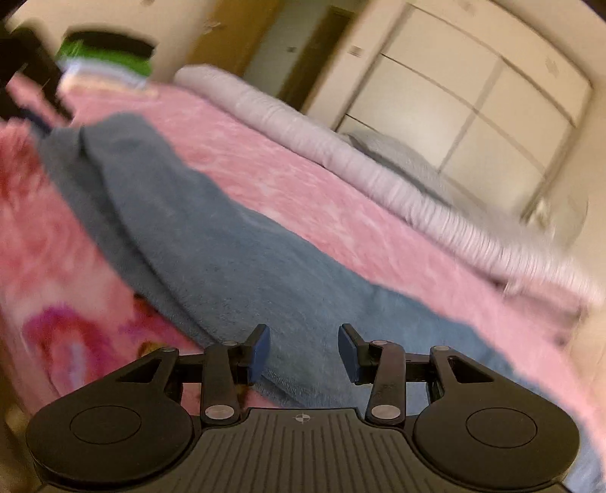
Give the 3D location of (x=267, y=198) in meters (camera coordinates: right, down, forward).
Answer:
(-0.047, -0.087, 0.380)

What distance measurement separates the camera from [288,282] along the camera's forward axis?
0.216 meters

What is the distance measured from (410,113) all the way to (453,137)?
14.72 inches

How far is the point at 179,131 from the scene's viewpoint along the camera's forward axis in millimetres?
457

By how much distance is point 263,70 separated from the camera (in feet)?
7.764

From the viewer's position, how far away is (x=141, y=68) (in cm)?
57.0

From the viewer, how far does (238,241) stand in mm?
230

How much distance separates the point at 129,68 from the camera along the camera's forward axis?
21.07 inches

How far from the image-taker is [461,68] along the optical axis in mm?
1541

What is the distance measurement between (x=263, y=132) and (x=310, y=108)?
1407 millimetres

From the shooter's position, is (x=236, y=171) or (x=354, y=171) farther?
(x=354, y=171)

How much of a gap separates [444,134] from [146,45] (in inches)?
79.88

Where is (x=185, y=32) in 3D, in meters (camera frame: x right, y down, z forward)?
(-0.857, -1.694, 1.438)

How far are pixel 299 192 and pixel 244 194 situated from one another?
0.143 m

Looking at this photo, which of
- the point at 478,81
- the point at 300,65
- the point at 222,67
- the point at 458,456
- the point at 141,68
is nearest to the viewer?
the point at 458,456

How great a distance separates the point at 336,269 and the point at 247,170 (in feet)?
0.848

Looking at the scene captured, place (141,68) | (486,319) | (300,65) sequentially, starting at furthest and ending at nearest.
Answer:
(300,65), (141,68), (486,319)

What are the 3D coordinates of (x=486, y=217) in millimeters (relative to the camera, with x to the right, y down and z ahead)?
(831, -201, 1070)

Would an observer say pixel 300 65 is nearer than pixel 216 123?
No

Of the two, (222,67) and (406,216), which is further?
(222,67)

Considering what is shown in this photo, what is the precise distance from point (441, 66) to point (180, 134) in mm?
2155

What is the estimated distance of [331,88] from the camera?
6.199 feet

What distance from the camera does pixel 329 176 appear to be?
676 millimetres
